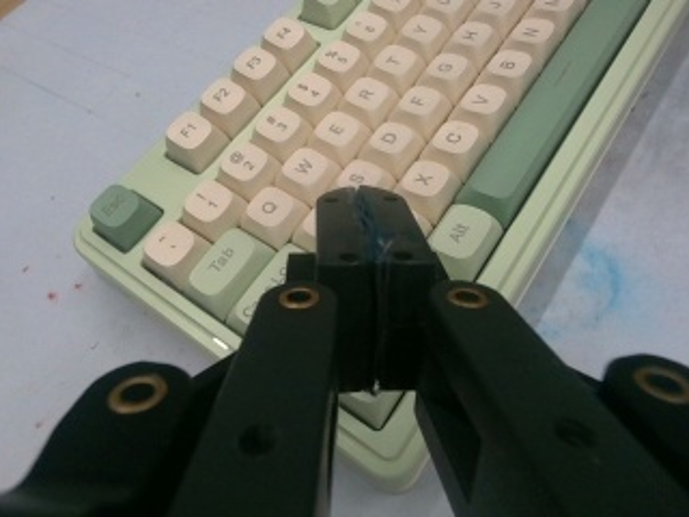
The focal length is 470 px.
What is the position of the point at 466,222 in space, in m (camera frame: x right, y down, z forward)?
(0.036, -0.010, 0.138)

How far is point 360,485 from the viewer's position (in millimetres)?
135

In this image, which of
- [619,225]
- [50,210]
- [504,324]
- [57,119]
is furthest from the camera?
[57,119]

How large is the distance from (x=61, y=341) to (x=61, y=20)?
0.242 meters

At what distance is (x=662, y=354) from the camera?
13.8cm

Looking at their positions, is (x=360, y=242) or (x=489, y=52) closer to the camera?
(x=360, y=242)

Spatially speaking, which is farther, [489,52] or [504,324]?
[489,52]

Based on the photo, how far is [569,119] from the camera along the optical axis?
6.14 inches

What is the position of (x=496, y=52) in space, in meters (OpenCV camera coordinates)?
(0.057, -0.078, 0.177)

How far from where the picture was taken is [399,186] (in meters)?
0.148

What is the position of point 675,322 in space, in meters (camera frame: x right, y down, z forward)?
(0.099, 0.019, 0.141)

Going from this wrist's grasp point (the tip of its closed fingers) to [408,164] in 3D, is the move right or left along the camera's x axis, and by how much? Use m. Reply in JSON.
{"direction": "right", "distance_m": 0.019}

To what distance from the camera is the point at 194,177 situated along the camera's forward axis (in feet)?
0.553

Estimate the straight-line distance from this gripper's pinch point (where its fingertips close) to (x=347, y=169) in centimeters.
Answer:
5.3

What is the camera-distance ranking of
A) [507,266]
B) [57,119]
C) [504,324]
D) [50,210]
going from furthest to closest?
[57,119], [50,210], [507,266], [504,324]

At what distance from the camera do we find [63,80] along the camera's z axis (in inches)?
10.61

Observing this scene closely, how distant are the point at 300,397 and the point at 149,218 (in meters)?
0.127

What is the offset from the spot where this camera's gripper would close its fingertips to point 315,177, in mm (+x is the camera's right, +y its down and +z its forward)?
(-11, -22, 47)

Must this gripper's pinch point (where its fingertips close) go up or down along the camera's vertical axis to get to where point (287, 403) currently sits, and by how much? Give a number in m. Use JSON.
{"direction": "down", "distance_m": 0.021}

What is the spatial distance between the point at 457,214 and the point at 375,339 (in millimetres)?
72

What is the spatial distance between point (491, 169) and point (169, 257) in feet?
0.343

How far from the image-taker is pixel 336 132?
0.533ft

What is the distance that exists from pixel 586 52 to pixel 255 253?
5.19 inches

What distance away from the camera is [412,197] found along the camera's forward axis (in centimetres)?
14.6

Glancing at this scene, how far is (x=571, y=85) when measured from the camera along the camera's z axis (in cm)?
15.6

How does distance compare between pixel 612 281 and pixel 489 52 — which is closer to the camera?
pixel 612 281
